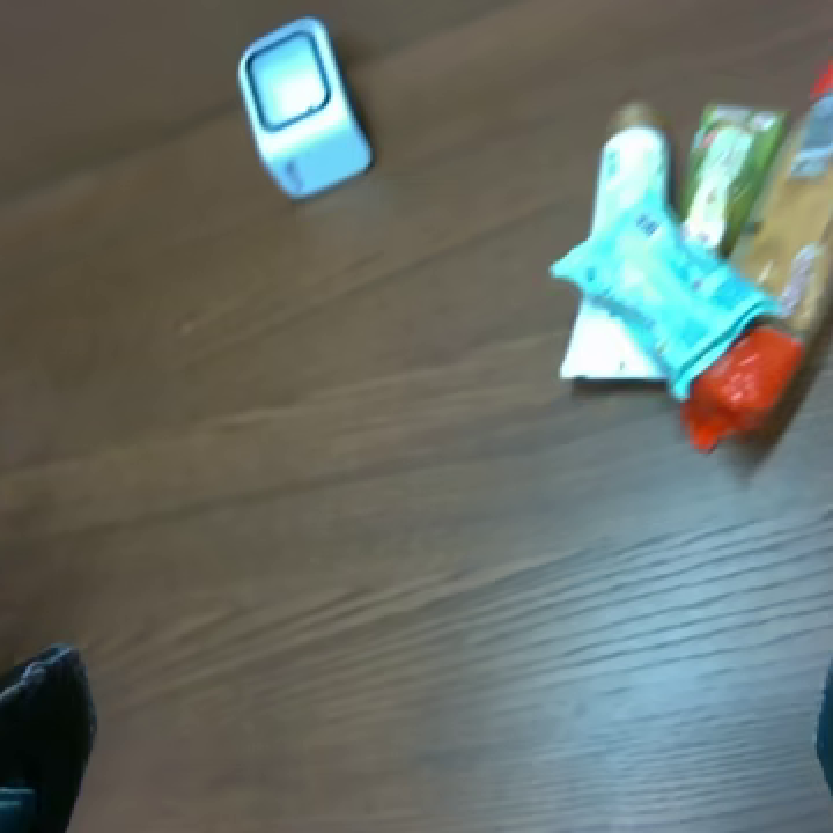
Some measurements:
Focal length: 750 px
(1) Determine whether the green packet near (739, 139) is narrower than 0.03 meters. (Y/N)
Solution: N
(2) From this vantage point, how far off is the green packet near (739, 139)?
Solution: It's roughly 49.8 centimeters from the lens.
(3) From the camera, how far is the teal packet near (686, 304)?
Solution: 45.2 centimeters or so.
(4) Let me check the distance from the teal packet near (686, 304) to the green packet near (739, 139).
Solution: About 13.5 centimeters apart.
